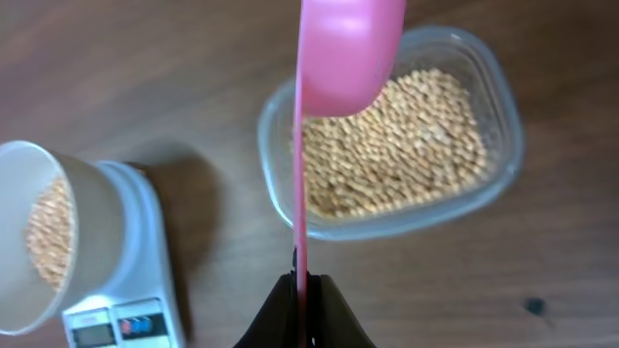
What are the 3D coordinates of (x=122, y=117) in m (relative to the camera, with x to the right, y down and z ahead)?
(-0.228, -0.069, 0.382)

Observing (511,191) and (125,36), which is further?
(125,36)

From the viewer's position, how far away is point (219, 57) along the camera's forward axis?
0.339 m

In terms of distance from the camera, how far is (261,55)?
32.1 cm

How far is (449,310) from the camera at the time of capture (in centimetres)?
24.3

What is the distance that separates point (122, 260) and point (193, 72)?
0.687 feet

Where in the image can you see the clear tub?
(501, 106)

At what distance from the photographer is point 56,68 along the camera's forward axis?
0.435 meters

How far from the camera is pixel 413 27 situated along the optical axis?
0.890 feet

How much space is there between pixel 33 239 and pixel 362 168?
34.6 centimetres

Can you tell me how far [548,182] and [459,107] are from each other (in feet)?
0.282

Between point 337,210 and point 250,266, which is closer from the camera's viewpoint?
point 337,210

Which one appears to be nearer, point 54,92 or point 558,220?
point 558,220

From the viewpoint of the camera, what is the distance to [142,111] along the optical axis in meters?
0.371

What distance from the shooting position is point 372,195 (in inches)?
9.36

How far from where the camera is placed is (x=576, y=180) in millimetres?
223

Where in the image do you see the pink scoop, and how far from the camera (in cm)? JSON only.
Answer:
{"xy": [345, 47], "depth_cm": 10.8}

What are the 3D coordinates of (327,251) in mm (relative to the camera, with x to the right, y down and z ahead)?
(16, 69, 280)

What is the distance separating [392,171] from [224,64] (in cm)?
21.5
